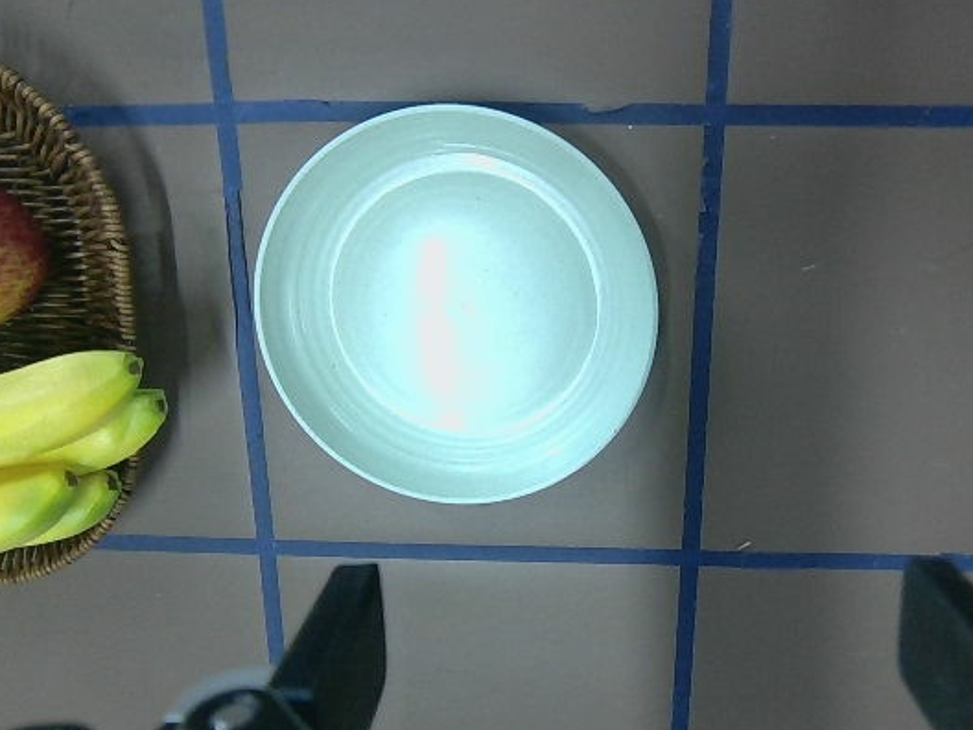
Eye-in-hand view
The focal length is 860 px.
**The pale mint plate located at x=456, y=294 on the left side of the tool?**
yep

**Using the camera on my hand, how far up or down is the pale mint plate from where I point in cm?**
up: 1.9 centimeters

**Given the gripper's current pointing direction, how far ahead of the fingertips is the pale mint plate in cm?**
28.3 centimeters

